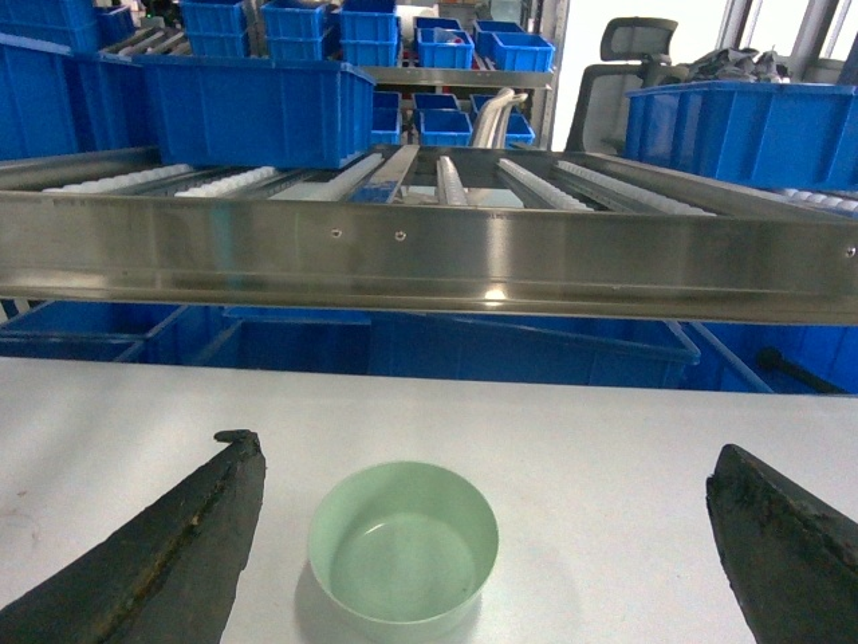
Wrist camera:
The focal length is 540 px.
**Compute the lateral displacement of the green bowl from the center of the fingertips.
A) right by 4 cm
B) left by 4 cm**
B

**in gripper frame, up/down to the green bowl?
A) down by 25 cm
B) up by 25 cm**
A

**What is the depth gap between the gripper fingertips and the green bowl, along the approach direction only?
A) 4 cm
B) 33 cm
C) 16 cm
D) 8 cm**
C

